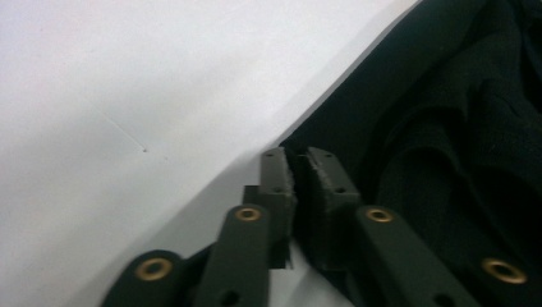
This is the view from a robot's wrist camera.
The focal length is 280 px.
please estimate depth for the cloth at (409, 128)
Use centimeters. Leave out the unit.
12.2
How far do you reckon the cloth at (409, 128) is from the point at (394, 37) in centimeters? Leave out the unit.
7.7
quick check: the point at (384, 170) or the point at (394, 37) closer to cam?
point at (384, 170)
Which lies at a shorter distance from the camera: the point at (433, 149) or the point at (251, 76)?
point at (433, 149)
